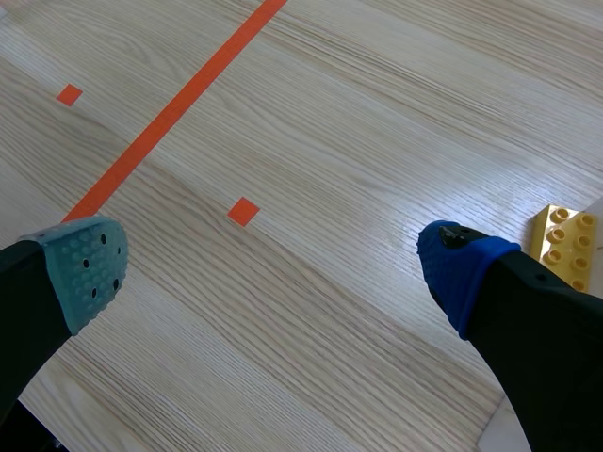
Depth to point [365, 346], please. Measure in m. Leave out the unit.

0.265

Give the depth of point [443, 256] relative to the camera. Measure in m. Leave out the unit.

0.099

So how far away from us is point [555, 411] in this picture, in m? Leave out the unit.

0.069

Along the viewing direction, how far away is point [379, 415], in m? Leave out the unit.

0.250

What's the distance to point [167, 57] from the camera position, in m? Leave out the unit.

0.357

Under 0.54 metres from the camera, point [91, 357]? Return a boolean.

true

